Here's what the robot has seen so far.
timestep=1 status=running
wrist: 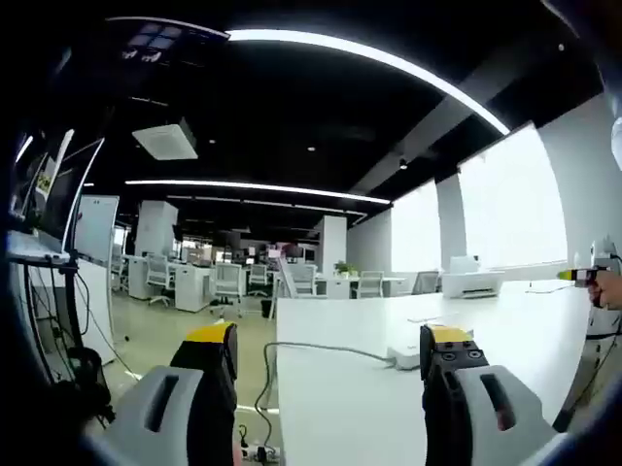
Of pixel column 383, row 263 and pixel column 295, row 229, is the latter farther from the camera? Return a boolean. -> true
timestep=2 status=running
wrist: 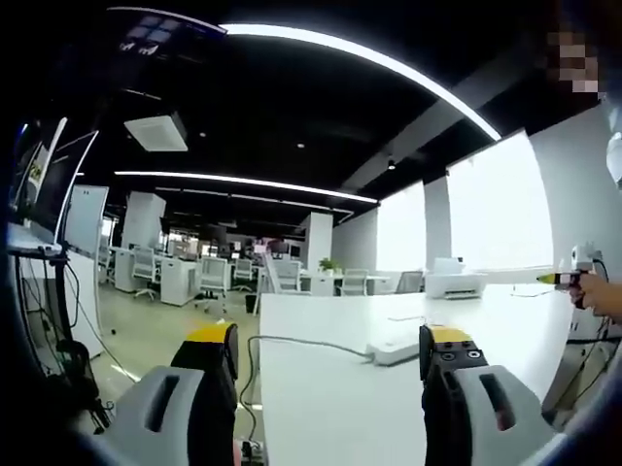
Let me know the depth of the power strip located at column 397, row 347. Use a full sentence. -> Along the camera's viewing axis, the power strip located at column 397, row 347 is 0.32 m out.
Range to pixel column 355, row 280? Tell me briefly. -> The depth of pixel column 355, row 280 is 3.45 m.
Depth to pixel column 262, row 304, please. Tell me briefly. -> The depth of pixel column 262, row 304 is 0.80 m.
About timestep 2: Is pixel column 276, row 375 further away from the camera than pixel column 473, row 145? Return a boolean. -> false
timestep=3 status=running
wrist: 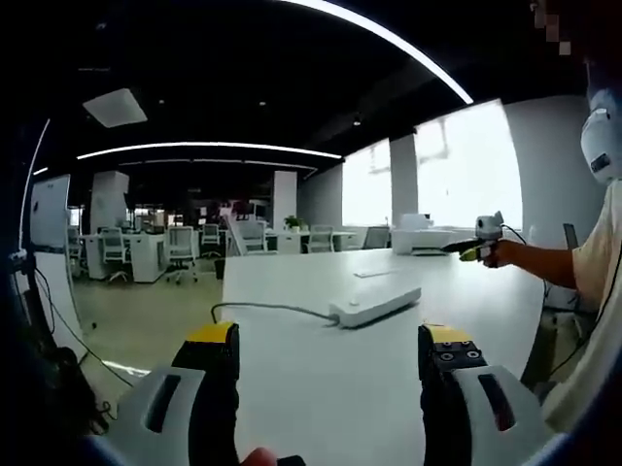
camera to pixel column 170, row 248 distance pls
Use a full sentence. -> The estimated depth of pixel column 170, row 248 from the camera is 2.53 m.
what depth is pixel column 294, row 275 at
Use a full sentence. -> Pixel column 294, row 275 lies at roughly 0.72 m from the camera.
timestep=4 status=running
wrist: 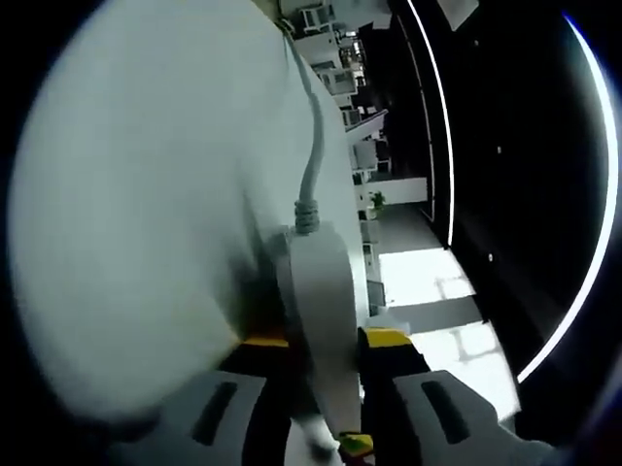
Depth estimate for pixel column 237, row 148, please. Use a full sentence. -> The camera is separated from pixel column 237, row 148 by 0.09 m.
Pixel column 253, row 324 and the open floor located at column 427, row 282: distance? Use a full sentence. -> The vector from pixel column 253, row 324 to the open floor located at column 427, row 282 has a length of 4.09 m.
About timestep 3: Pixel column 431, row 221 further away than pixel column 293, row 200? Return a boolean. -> false
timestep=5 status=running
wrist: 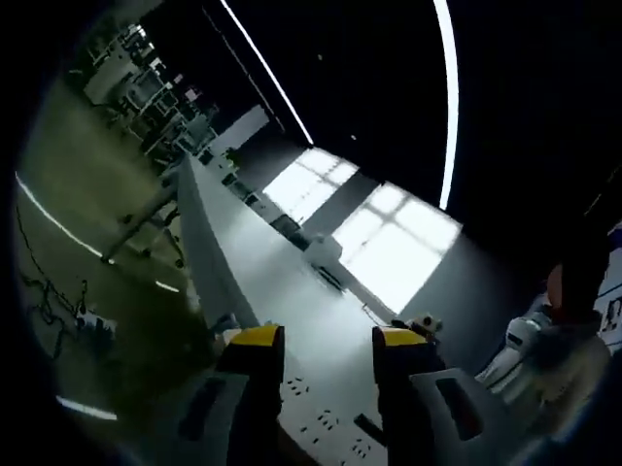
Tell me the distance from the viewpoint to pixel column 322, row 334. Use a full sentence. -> Seen from the camera, pixel column 322, row 334 lies at a depth of 0.36 m.
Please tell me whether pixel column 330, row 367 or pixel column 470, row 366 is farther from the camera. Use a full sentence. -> Of pixel column 330, row 367 and pixel column 470, row 366, the camera is farther from pixel column 470, row 366.
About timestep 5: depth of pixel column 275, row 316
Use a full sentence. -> The estimated depth of pixel column 275, row 316 from the camera is 0.26 m.
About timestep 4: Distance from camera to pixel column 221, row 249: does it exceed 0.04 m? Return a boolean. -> true
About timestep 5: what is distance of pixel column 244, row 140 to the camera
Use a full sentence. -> Measured from the camera, pixel column 244, row 140 is 5.15 m away.
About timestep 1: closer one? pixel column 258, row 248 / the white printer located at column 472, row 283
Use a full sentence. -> Of pixel column 258, row 248 and the white printer located at column 472, row 283, the lower depth value goes to the white printer located at column 472, row 283.
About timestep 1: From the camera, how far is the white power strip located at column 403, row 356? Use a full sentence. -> In camera coordinates, the white power strip located at column 403, row 356 has a depth of 0.28 m.
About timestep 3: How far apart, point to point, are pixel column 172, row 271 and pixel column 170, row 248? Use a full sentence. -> The actual distance between pixel column 172, row 271 and pixel column 170, row 248 is close to 0.90 m.
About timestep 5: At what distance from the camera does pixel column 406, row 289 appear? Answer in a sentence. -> The distance between the camera and pixel column 406, row 289 comes out to 2.72 m.
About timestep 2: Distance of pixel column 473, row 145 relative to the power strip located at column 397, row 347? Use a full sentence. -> The real-world distance between the power strip located at column 397, row 347 and pixel column 473, row 145 is approximately 3.37 m.
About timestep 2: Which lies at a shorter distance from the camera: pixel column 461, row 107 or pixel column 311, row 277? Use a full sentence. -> Of pixel column 461, row 107 and pixel column 311, row 277, the one in front from the camera's view is pixel column 461, row 107.
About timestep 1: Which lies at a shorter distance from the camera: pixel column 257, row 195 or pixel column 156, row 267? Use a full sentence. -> From the camera's viewpoint, the closer of pixel column 257, row 195 and pixel column 156, row 267 is pixel column 156, row 267.
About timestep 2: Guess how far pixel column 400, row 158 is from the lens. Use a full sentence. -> The range from the camera to pixel column 400, row 158 is 3.16 m.
